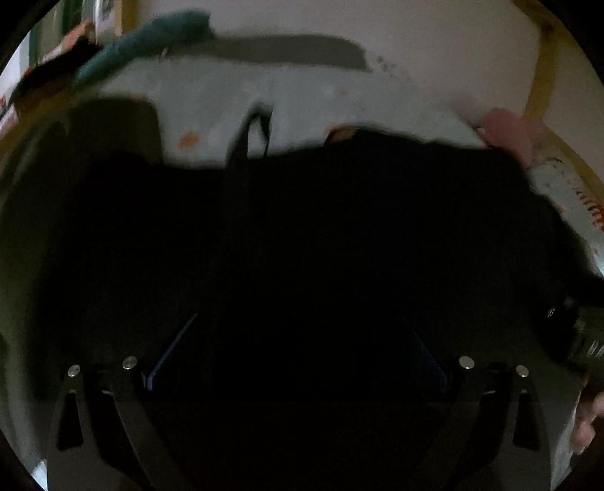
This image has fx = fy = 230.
Q1. Checking: how far is pixel (157,139) from my camera right now? Measure in m. Round it.
A1. 0.28

Q2. what's the real distance pixel (156,103) to pixel (157,110)
Measure in m. Round it.
A2. 0.03

Q3. camera to pixel (194,108) distance pls
Measure in m. Round it.
A3. 0.32

